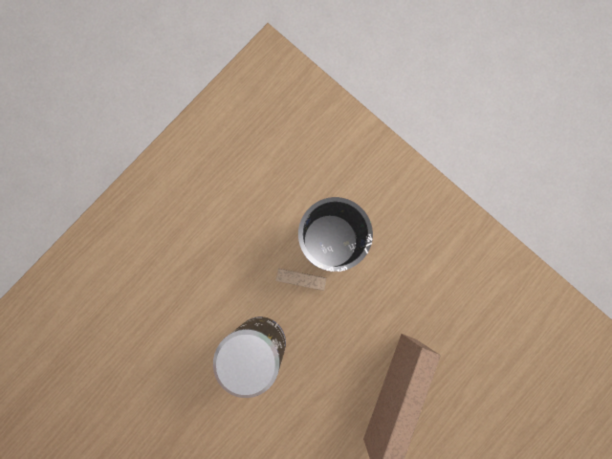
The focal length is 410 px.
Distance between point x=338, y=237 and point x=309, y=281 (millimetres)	70
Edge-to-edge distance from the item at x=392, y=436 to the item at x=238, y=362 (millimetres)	130
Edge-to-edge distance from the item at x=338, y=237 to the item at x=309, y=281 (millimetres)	10
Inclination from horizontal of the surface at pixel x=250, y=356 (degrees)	0
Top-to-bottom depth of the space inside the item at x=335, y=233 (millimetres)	107
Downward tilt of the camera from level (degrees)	84
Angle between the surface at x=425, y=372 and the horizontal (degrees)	0
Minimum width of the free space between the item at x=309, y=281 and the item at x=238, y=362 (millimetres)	48
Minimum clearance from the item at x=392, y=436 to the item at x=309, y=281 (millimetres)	113
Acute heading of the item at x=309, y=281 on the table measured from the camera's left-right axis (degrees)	11
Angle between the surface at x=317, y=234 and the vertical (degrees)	90
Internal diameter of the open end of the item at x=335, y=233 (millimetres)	68
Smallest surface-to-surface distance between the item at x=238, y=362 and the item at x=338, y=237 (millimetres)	86
